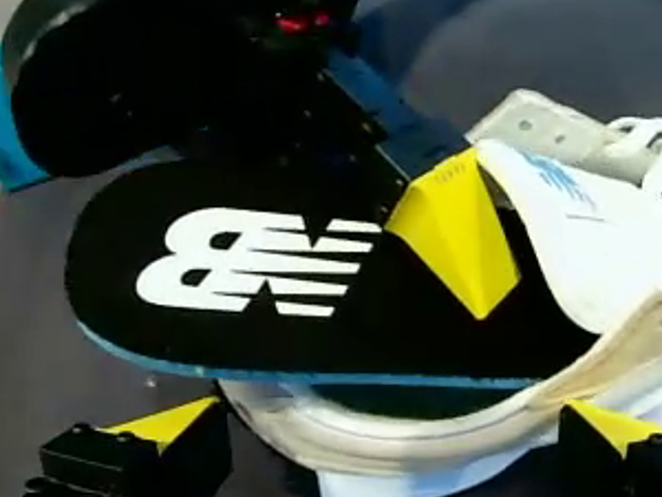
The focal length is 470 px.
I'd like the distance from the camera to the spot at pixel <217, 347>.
approx. 0.094 m
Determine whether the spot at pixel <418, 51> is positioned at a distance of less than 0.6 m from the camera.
yes
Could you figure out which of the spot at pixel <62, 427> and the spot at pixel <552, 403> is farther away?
the spot at pixel <62, 427>
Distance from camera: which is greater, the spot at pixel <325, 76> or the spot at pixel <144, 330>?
the spot at pixel <325, 76>
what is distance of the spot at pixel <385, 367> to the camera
approx. 0.100 m
